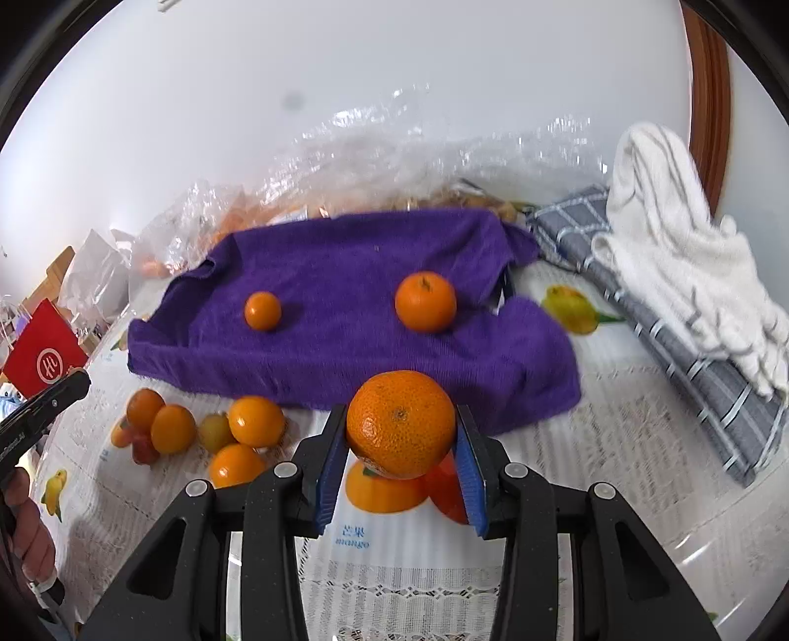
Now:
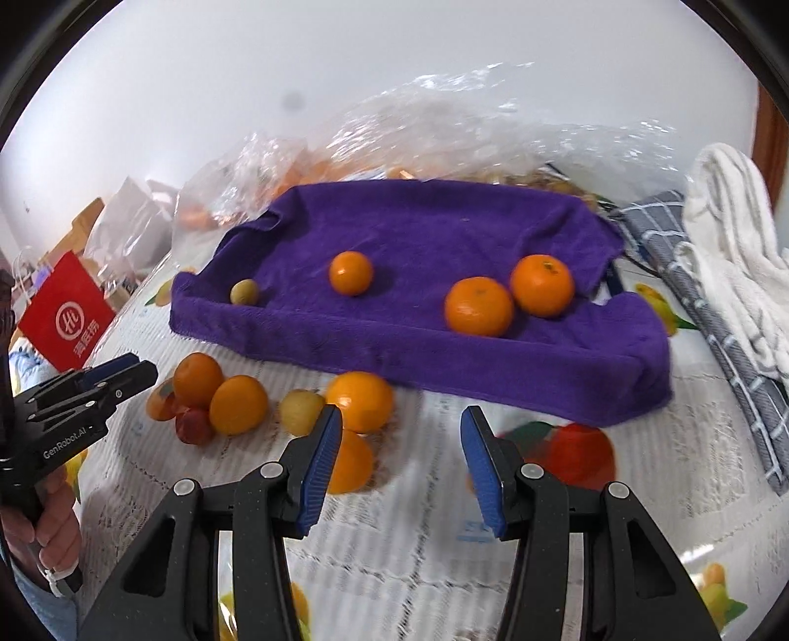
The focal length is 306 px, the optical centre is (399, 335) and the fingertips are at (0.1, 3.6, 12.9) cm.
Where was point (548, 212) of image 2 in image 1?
[454, 229]
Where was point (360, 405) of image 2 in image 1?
[253, 424]
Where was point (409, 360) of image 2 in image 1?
[297, 385]
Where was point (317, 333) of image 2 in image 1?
[226, 367]
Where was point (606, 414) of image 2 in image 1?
[489, 424]
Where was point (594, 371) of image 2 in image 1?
[471, 380]
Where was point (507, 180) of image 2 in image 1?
[419, 204]
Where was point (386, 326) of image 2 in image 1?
[280, 356]
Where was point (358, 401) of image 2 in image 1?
[251, 421]
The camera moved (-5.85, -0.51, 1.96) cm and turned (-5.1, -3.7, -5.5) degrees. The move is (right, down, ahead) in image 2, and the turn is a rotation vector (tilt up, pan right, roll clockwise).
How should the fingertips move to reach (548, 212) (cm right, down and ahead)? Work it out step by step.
Same point in image 1: (454, 229)
Lens distortion: too large to triangulate
Estimated depth ≈ 24.7 cm
Right of the camera ≈ 14.0 cm
Down from the camera ≈ -11.5 cm
Offset = (right, down, depth) - fingertips = (14.0, -11.5, 24.7) - (0.1, 3.6, 12.9) = (13.9, -15.1, 11.8) cm
Would the fingertips close on that exact spot? no
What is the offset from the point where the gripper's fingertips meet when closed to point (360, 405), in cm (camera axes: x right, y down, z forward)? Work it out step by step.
Same point in image 1: (253, 424)
Lens distortion: too large to triangulate
Estimated depth ≈ 14.1 cm
Right of the camera = (x - centre x) * depth / focal length = (360 - 399) * 14.1 / 306 = -1.8 cm
Down from the camera = (y - centre y) * depth / focal length = (405 - 335) * 14.1 / 306 = 3.2 cm
Offset = (right, down, depth) - fingertips = (-1.8, 3.2, 14.1) - (0.1, 3.6, 12.9) = (-1.9, -0.4, 1.2) cm
Would the fingertips close on that exact spot? maybe
